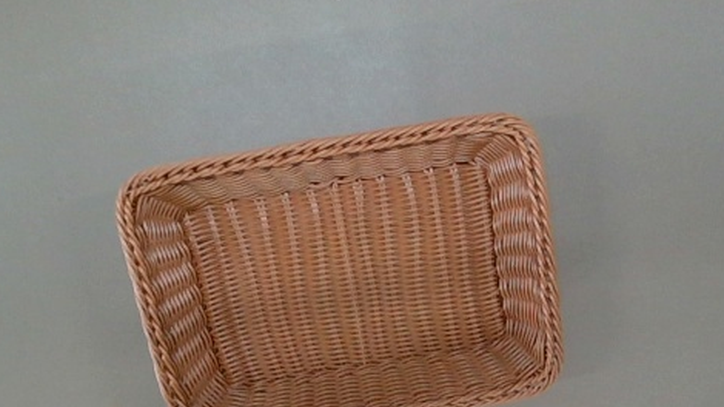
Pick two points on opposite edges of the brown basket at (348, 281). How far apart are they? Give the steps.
True size ≈ 34.0 cm
Edges: (143, 315), (551, 247)
Size in pixels = sqrt((551 - 143)^2 + (315 - 247)^2) = 414 px
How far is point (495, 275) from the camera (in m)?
0.56
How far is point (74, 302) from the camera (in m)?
0.55
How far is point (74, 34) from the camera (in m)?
0.50
